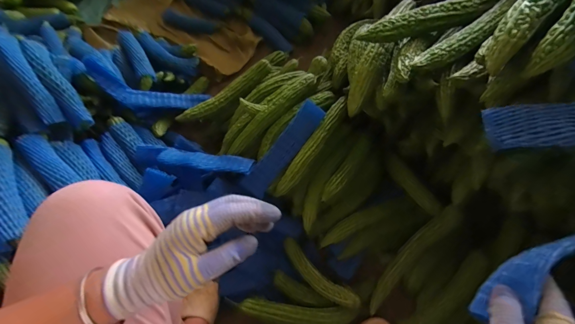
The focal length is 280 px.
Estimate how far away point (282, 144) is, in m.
0.609
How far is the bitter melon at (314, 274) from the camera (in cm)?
61.7
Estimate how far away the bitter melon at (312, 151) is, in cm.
62.8
